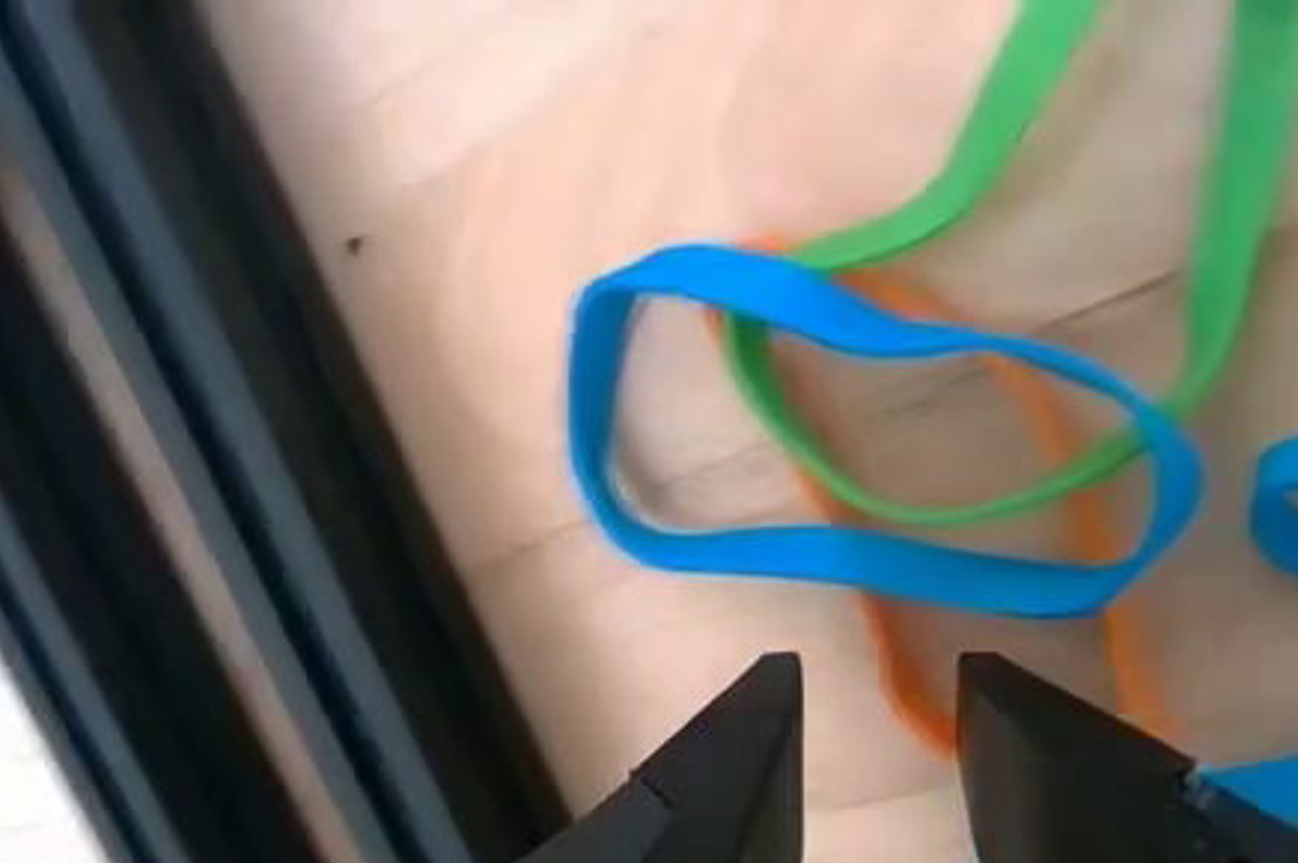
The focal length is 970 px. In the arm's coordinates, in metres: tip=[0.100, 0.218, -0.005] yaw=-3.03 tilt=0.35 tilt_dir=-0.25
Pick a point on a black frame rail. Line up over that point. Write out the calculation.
Black frame rail: at (105, 531)
Where the gripper would land: (888, 699)
Offset right in the picture ≈ -0.118 m
Offset up in the picture ≈ 0.013 m
Picture right, in the arm's axes = (cos(yaw), sin(yaw)) = (cos(-3.03), sin(-3.03)) = (-0.994, -0.111)
Picture up, in the arm's axes = (-sin(yaw), cos(yaw)) = (0.111, -0.994)
Move = offset right × picture right + offset up × picture up = -0.118 × (-0.994, -0.111) + 0.013 × (0.111, -0.994) = (0.119, 0.000) m
Goal = tip + move = (0.100, 0.218) + (0.119, 0.000) = (0.219, 0.218) m
Length of the move = √(0.119² + 0.000²) = 0.119 m
Already lined up (within 0.02 m)? 0.119 ≥ 0.02, so no
